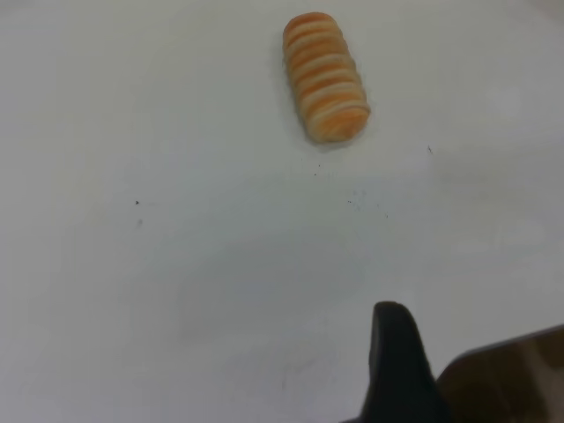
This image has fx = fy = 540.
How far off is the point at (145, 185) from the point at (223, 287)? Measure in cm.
It's about 13.0 cm.
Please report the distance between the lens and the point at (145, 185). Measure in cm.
Depth: 50.5 cm.
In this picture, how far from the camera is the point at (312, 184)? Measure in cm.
49.4 cm, roughly.
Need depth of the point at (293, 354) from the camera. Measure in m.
The point at (293, 354) sits about 0.423 m away.
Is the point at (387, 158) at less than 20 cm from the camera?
Nope
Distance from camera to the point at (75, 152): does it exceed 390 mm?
Yep
